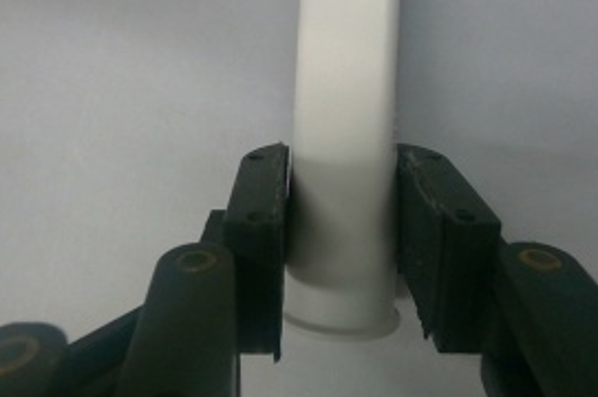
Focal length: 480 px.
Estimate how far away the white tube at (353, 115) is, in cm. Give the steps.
Actual size ≈ 1.6 cm
Edge pixels: (295, 115), (394, 115)
Size in pixels = 394 - 295 = 99 px
Depth = focal length * actual size / size in pixels = 480 * 1.6 / 99 = 7.8 cm
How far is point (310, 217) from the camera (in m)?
0.08
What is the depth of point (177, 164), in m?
0.13
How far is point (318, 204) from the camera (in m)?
0.08
